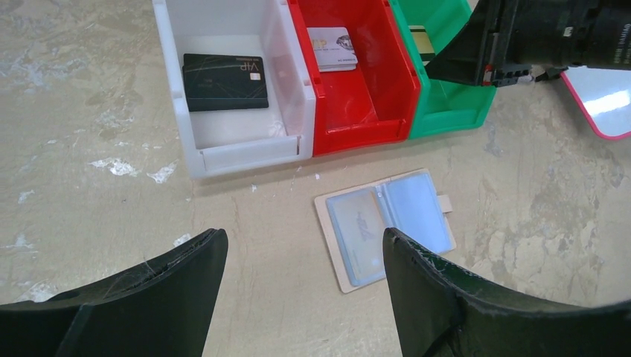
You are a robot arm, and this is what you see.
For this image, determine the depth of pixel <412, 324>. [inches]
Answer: Maybe 4.0 inches.
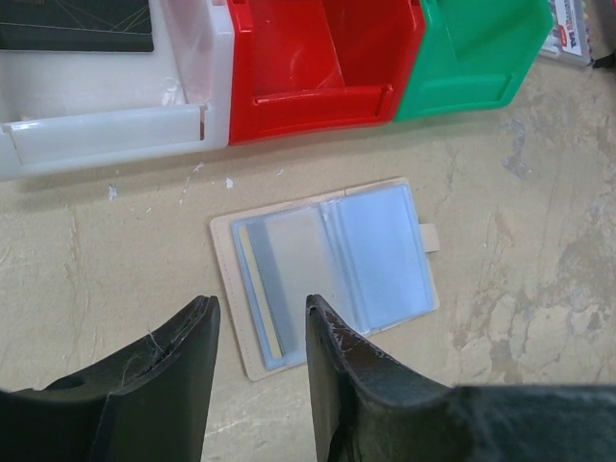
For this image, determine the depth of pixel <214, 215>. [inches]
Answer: Maybe 10.2 inches.
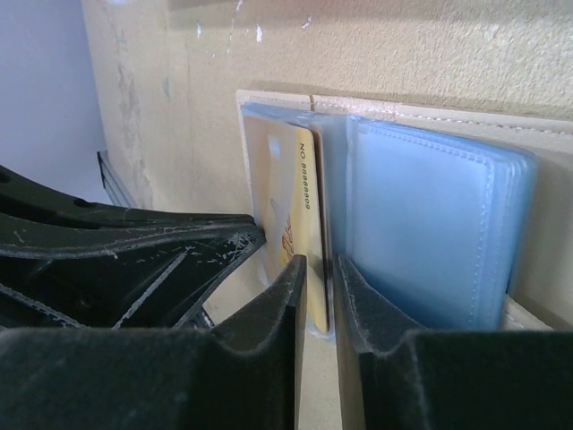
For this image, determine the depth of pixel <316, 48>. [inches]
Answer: Maybe 5.6 inches.
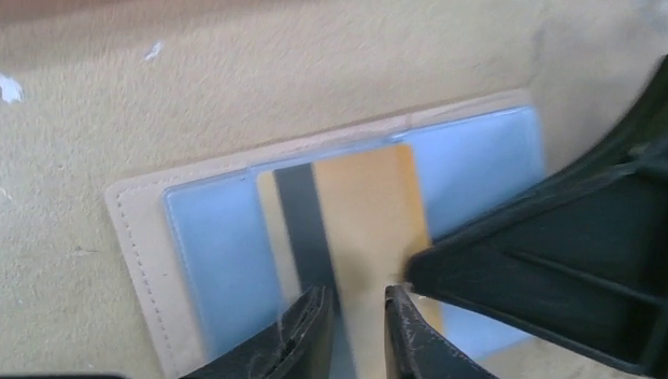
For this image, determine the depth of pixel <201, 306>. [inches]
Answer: Maybe 5.8 inches.
